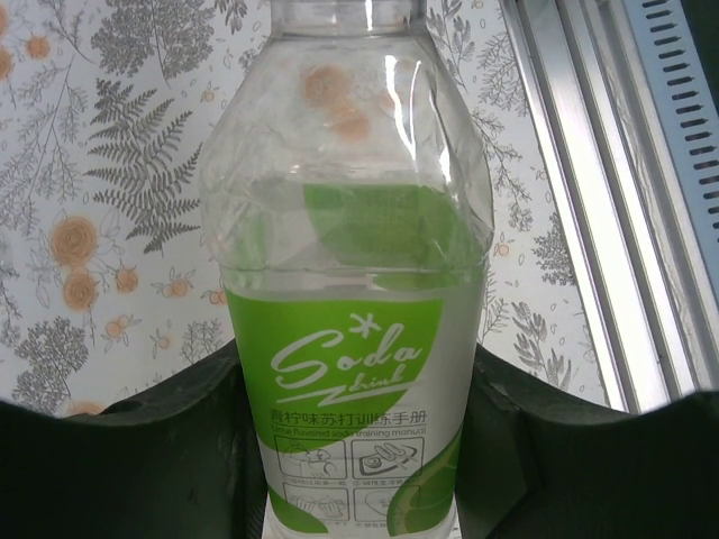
Of the green-label bottle seen at [357, 338] and the point at [575, 130], the one farther from the camera is the point at [575, 130].
Of the point at [207, 405] and the point at [540, 347], the camera is farther from the point at [540, 347].
The distance from the camera to the point at [403, 204] comes out to 7 cm.
From the point at [34, 348] to the green-label bottle seen at [357, 338] it is 37 cm.
For the point at [371, 227] versus the point at [34, 348], closer to the camera is the point at [371, 227].
The estimated depth of the point at [436, 329] from the camera is 8 cm.
In the real scene, the point at [540, 347] and the point at [403, 204] are separated by 28 cm, point to point.
The point at [207, 405] and the point at [575, 130] sit about 34 cm from each other.
